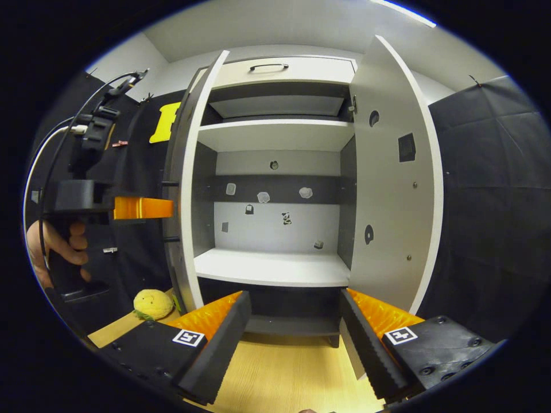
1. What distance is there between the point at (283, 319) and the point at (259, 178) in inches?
That's roughly 23.1 inches.
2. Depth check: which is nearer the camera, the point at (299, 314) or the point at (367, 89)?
The point at (367, 89) is in front.
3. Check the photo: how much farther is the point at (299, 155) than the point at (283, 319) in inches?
I'd say 8.3 inches.
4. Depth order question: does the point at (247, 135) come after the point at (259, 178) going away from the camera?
no
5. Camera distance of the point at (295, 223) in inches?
Depth: 27.5 inches.
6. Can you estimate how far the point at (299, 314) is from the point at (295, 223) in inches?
15.0 inches or so.
